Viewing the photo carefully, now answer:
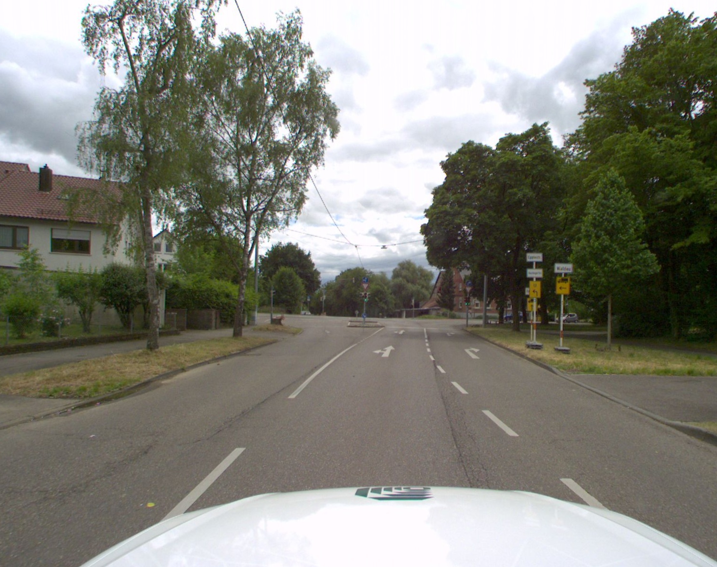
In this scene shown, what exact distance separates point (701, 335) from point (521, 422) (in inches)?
865

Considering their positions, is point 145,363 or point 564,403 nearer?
point 564,403

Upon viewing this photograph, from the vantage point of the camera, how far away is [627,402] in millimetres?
7560

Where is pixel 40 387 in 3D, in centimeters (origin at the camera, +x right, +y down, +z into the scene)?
(-595, 196, 899)

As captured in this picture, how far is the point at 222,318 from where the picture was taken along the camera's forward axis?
30025mm

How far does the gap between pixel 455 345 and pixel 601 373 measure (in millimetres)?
10080

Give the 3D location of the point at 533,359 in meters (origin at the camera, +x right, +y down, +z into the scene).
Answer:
(5.62, 2.39, 14.30)

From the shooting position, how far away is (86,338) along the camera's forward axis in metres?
16.5

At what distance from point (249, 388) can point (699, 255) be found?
78.3ft

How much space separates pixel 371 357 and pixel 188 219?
29.1ft

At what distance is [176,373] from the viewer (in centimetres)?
1162

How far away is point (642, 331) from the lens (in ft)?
85.9

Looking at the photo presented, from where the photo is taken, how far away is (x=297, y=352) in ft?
56.2

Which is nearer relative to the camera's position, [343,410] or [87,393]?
[343,410]

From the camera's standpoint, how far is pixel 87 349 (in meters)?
15.3

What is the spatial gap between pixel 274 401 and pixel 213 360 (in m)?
6.84

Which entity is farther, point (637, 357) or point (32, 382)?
point (637, 357)

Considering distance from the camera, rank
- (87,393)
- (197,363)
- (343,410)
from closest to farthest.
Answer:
1. (343,410)
2. (87,393)
3. (197,363)

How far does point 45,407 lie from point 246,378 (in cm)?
386

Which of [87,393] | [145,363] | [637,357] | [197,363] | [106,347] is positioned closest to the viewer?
[87,393]

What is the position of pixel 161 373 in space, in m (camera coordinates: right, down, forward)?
(-4.61, 2.13, 11.13)

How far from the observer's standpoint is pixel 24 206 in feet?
91.7

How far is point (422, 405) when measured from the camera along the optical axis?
7.44 m
